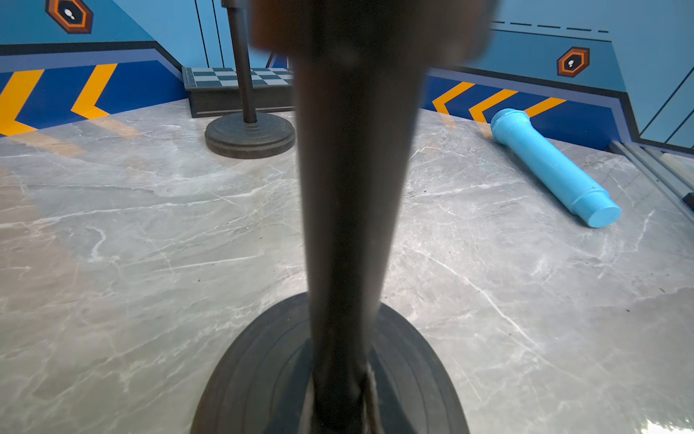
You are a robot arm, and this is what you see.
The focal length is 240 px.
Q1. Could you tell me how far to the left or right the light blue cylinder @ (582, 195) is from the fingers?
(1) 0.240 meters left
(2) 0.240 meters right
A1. 2

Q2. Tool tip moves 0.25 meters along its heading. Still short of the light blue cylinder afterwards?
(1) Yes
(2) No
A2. 2

